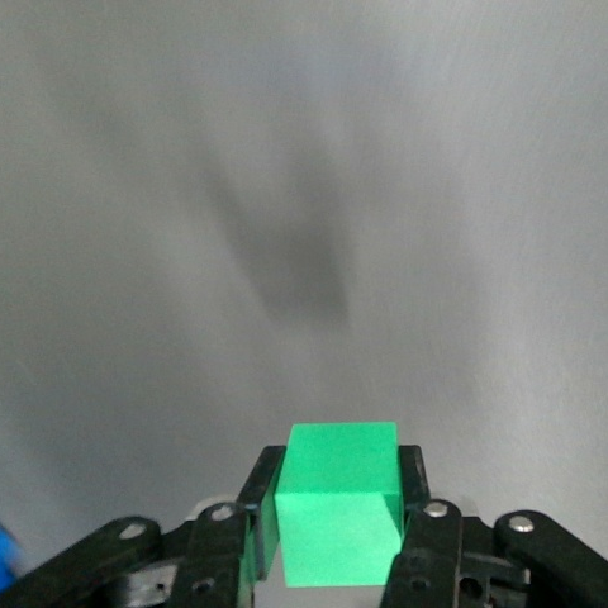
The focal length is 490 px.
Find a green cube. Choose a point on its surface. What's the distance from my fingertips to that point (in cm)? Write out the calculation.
Where the fingertips would meet: pixel (343, 495), depth ≈ 16.4 cm
Green cube: pixel (337, 499), depth ≈ 13.5 cm
Ahead = object depth - fingertip depth = 13.5 - 16.4 = -2.9 cm
Right of the fingertips ≈ 0.0 cm
Down from the fingertips ≈ -1.0 cm
Total distance = sqrt(ahead^2 + right^2 + down^2) = sqrt((-2.9)^2 + 0.0^2 + (-1.0)^2) = 3.1 cm
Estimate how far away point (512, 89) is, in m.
0.185
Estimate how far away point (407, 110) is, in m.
0.191
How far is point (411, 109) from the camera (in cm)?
19.0
